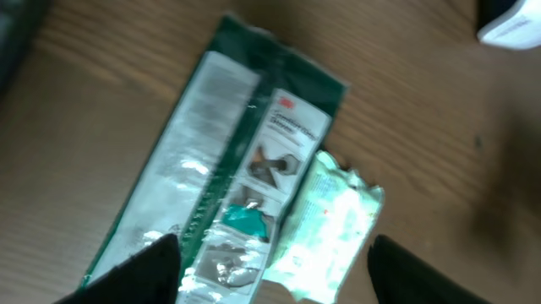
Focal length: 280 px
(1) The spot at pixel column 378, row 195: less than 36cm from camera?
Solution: Yes
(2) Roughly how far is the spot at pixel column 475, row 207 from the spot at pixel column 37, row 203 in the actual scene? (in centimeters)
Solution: 45.1cm
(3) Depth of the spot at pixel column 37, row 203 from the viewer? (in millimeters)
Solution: 217mm
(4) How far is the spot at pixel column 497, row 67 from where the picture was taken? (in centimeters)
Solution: 34.5cm
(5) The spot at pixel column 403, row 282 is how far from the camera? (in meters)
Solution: 0.071m
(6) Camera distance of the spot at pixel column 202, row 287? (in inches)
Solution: 9.2in
